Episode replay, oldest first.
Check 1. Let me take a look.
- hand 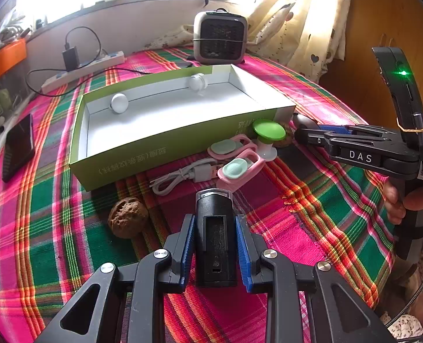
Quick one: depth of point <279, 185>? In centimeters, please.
In this image, the depth of point <279, 185> is roughly 15.5cm.

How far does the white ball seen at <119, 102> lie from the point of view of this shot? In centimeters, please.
The distance from the camera to the white ball seen at <119, 102> comes out to 19.4cm.

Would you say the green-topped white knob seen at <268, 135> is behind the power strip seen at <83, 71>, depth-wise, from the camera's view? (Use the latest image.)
No

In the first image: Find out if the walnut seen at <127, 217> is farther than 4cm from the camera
Yes

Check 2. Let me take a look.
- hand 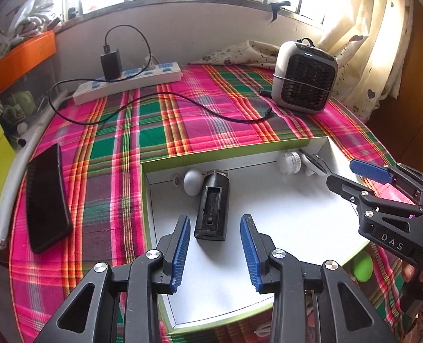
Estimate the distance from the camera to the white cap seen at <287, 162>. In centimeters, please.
The white cap seen at <287, 162> has a depth from the camera of 18.6cm.

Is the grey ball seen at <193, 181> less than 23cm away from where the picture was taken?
Yes

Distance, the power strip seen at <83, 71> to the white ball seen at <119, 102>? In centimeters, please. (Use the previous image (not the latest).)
As the crow flies, the power strip seen at <83, 71> to the white ball seen at <119, 102> is 30.2cm.

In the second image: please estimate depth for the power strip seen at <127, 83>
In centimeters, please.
From the lens, the power strip seen at <127, 83> is about 31.4cm away.

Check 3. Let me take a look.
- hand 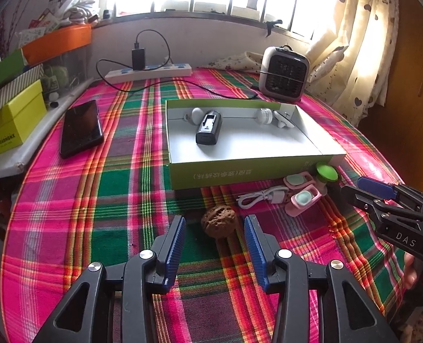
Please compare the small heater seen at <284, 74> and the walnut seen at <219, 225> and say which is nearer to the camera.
Looking at the small heater seen at <284, 74> and the walnut seen at <219, 225>, what sits nearer the lens is the walnut.

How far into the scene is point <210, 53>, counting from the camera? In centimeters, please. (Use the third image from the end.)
The camera is separated from point <210, 53> by 33.1cm.

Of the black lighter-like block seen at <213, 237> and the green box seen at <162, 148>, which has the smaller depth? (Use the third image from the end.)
The nearer to the camera, of the black lighter-like block seen at <213, 237> and the green box seen at <162, 148>, is the black lighter-like block.

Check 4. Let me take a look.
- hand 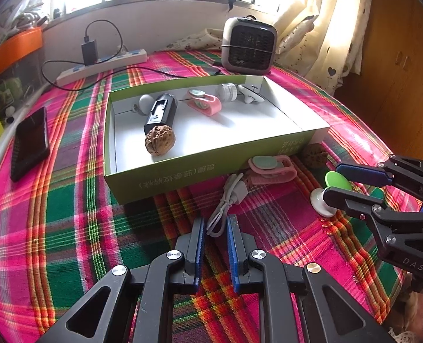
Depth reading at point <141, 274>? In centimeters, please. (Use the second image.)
The range from the camera to point <141, 274> is 6.3cm.

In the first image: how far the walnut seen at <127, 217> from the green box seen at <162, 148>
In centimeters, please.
Going straight from the walnut seen at <127, 217> to the green box seen at <162, 148> covers 6.4cm.

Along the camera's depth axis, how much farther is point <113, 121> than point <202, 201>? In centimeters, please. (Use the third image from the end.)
Seen from the camera, point <113, 121> lies further off than point <202, 201> by about 9.9cm.

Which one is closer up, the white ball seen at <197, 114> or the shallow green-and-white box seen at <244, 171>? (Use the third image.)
Between the shallow green-and-white box seen at <244, 171> and the white ball seen at <197, 114>, the nearer to the camera turns out to be the shallow green-and-white box.

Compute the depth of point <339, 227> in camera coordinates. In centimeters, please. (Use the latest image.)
By my estimate, point <339, 227> is 13.1cm from the camera.

